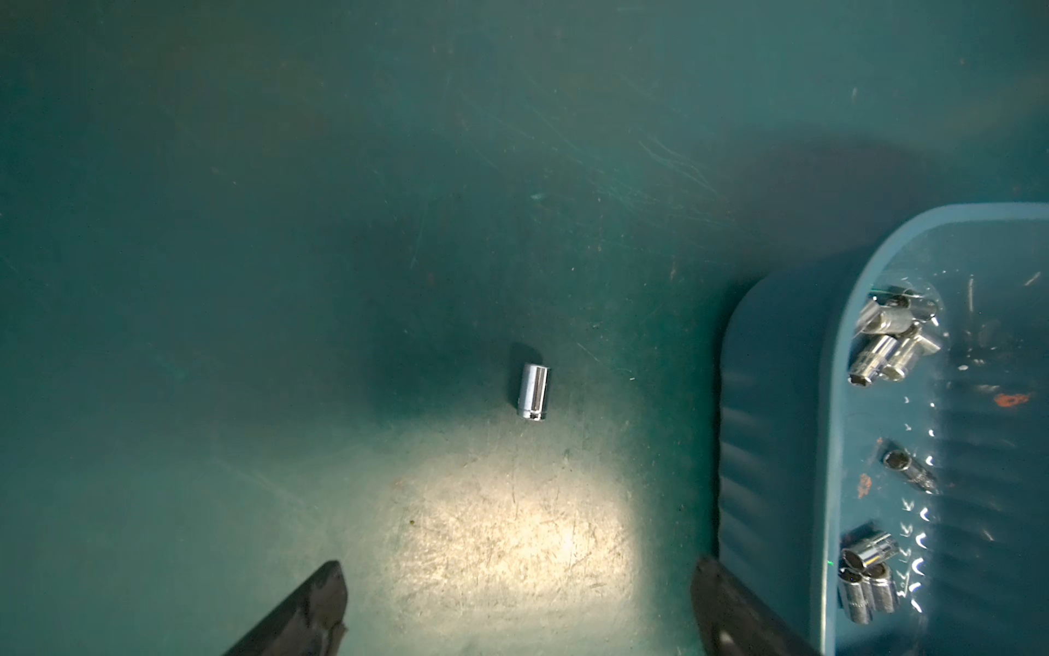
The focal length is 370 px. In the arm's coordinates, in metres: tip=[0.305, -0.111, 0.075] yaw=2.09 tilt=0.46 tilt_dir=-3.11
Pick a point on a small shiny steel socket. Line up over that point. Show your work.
Small shiny steel socket: pixel (537, 374)
Spot straight below the gripper: (488, 459)
Error right in the picture ≈ 0.019 m
Error up in the picture ≈ 0.034 m
Picture right, in the arm's axes = (cos(yaw), sin(yaw)) = (cos(2.09), sin(2.09)) = (-0.496, 0.868)
Picture up, in the arm's axes = (-sin(yaw), cos(yaw)) = (-0.868, -0.496)
Move = error right × picture right + error up × picture up = 0.019 × (-0.496, 0.868) + 0.034 × (-0.868, -0.496) = (-0.039, 0.000) m
Target = tip + move = (0.305, -0.111) + (-0.039, 0.000) = (0.266, -0.111) m
Length of the move = √((-0.039)² + 0.000²) = 0.039 m
Lined up to begin with (within 0.02 m)? 0.039 ≥ 0.02, so no
